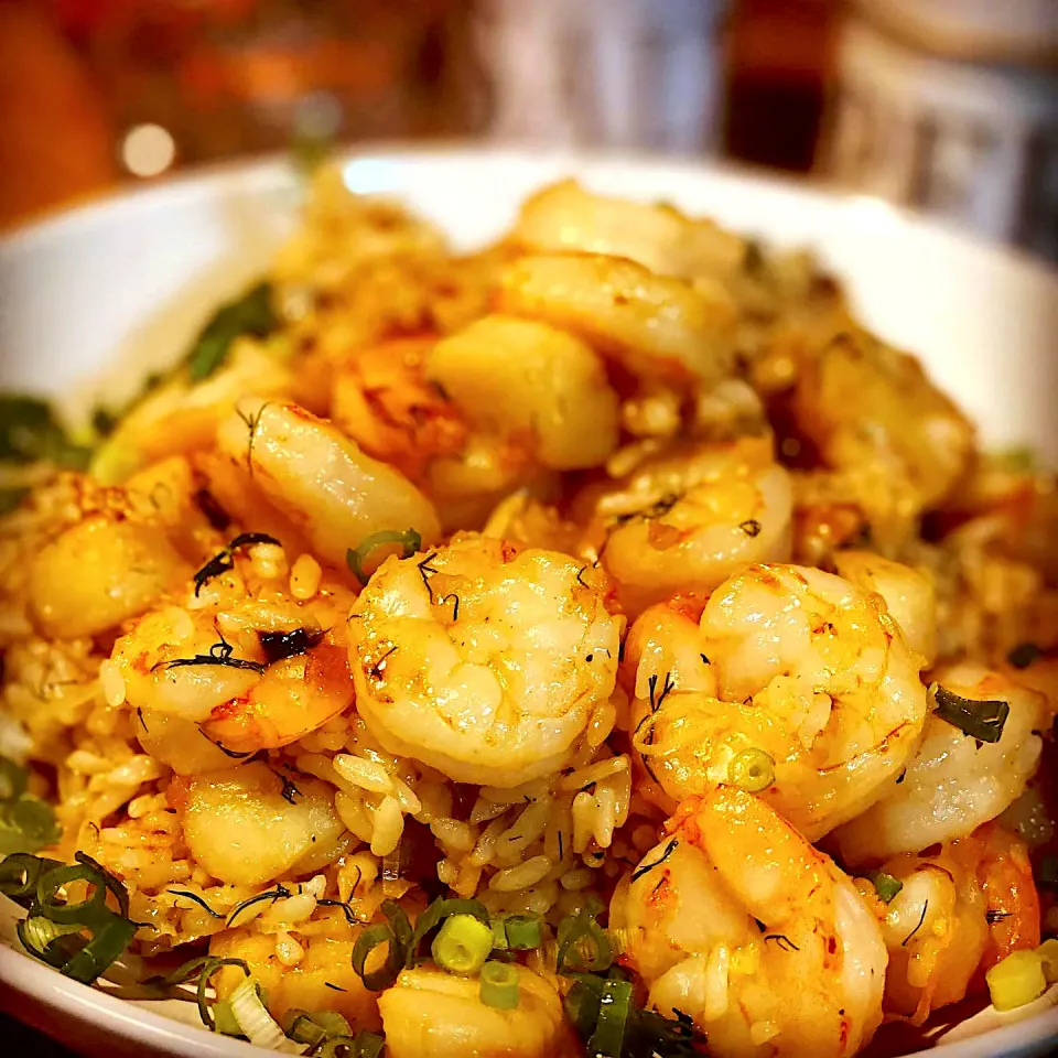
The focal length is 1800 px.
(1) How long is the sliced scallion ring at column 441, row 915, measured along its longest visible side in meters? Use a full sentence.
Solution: Measured along its longest side, the sliced scallion ring at column 441, row 915 is about 0.011 m.
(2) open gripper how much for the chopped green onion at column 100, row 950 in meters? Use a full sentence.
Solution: The physical width of the chopped green onion at column 100, row 950 comes out to 0.006 m.
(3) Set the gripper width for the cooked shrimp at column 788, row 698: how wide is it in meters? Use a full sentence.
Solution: The physical width of the cooked shrimp at column 788, row 698 comes out to 0.038 m.
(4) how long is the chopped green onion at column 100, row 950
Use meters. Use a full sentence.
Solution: Physically, the chopped green onion at column 100, row 950 is about 0.011 m in length.
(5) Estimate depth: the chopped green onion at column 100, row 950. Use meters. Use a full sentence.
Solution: The camera depth at the chopped green onion at column 100, row 950 is 0.247 m.
